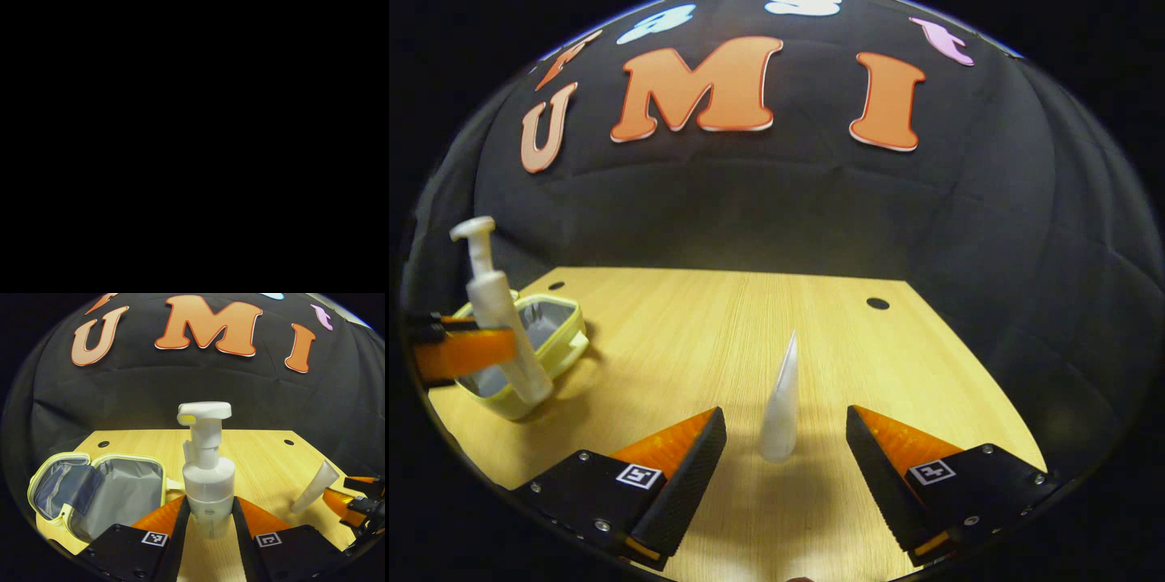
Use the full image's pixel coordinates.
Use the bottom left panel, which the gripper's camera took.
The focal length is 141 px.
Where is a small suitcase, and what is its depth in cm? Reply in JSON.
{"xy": [106, 491], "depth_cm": 29.0}
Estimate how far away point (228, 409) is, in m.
0.088
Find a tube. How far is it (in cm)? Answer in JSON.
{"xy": [315, 486], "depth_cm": 22.3}
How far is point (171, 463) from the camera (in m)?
0.457
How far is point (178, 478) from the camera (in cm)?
39.7
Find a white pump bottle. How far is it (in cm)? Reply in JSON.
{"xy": [209, 472], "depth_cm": 10.2}
